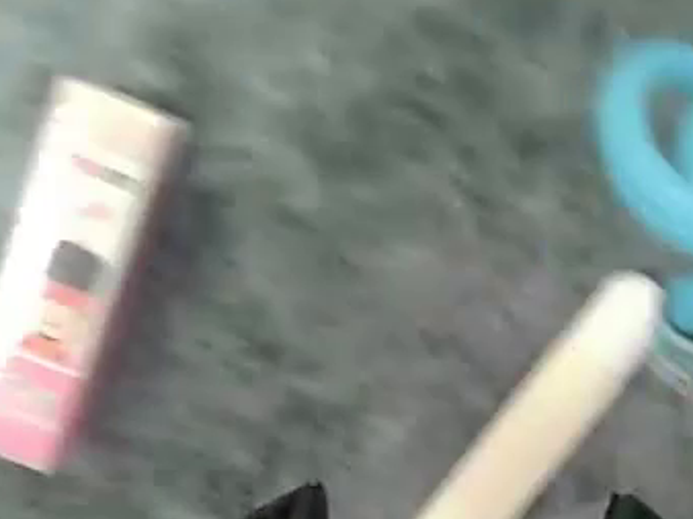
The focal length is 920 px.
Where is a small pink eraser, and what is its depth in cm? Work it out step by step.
Pixel: (107, 150)
Opposite edges: (12, 460), (125, 98)
Size in the image = sqrt((125 - 12)**2 + (460 - 98)**2) = 379 px
True size ~ 5.8 cm
Distance = focal length * true size / size in the image = 920 * 5.8 / 379 = 14.1 cm
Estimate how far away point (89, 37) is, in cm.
14.5
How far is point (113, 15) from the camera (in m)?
0.144
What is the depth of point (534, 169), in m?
0.146
